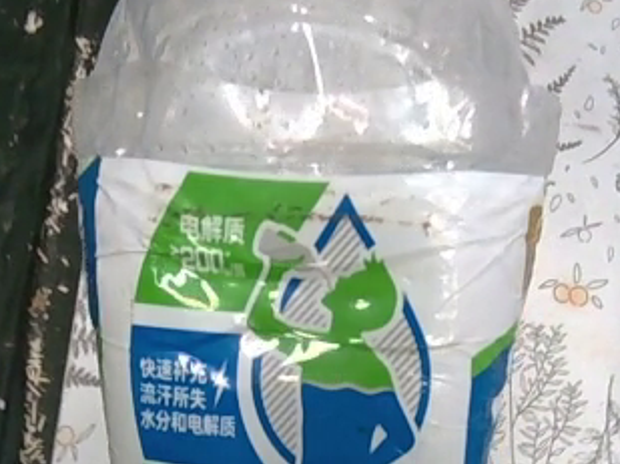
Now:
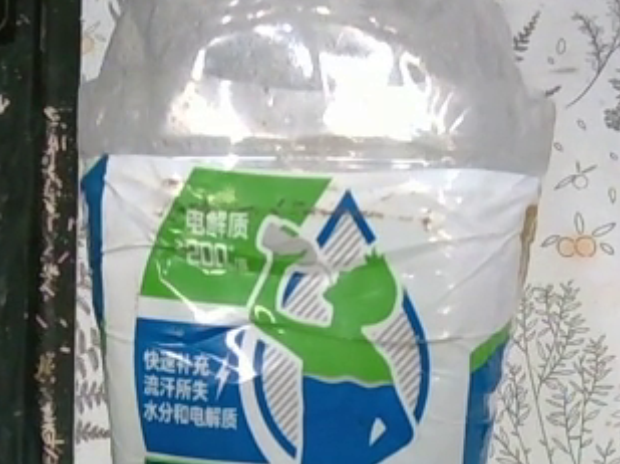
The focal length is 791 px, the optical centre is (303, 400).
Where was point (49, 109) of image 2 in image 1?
[81, 39]
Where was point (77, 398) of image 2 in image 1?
[73, 343]
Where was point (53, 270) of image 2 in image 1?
[61, 206]
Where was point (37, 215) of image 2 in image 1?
[54, 146]
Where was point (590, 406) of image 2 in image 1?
[558, 443]
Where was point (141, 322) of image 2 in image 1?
moved
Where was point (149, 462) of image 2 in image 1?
moved
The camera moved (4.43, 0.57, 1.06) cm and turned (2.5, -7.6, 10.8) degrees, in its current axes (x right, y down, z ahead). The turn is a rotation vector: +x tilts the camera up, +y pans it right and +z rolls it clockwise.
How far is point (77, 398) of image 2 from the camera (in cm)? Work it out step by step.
Match in image 1: (73, 343)
Lens distortion: small
Without the rotation = (73, 343) rotated by (-2.5, 7.6, -10.8) degrees = (180, 412)
Disparity in x = 180 - 77 = 103 px
Pixels from centre = 180 - 303 = -123 px
Depth = (focal length × move right - pixels from centre × move ahead) / disparity = (791 × 4.43 - (-123) × 1.06) / 103 = (3504.13 - (-130.38)) / 103 = 3634.51 / 103 = 35.3 cm
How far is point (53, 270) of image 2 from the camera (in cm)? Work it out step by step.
Match in image 1: (61, 206)
Lens distortion: small
Without the rotation = (61, 206) rotated by (-2.5, 7.6, -10.8) degrees = (146, 285)
Disparity in x = 146 - 53 = 93 px
Pixels from centre = 146 - 303 = -157 px
Depth = (focal length × move right - pixels from centre × move ahead) / disparity = (791 × 4.43 - (-157) × 1.06) / 93 = (3504.13 - (-166.42)) / 93 = 3670.55 / 93 = 39.5 cm
